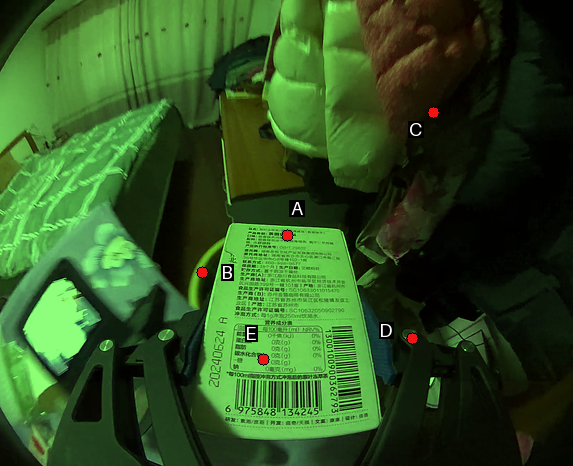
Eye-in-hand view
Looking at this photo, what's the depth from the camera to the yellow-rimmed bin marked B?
Estimated at 32.3 cm.
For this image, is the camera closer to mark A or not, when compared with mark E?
No
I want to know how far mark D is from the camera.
6.7 cm, roughly.
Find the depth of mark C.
17.1 cm, roughly.
